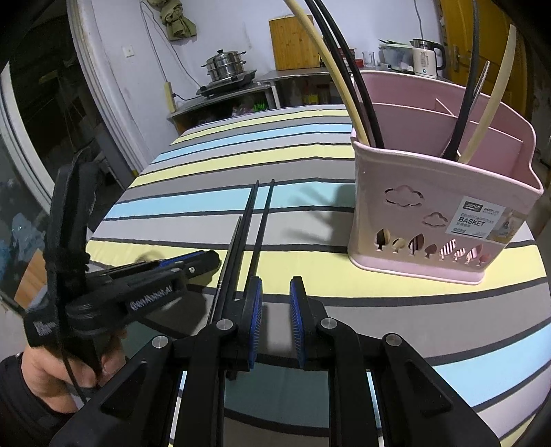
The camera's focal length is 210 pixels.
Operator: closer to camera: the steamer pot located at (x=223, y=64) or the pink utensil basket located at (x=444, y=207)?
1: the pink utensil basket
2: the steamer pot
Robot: 1
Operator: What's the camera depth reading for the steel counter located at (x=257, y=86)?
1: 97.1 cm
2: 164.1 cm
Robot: 1
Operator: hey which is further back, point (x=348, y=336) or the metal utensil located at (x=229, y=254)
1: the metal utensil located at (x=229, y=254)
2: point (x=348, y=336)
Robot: 1
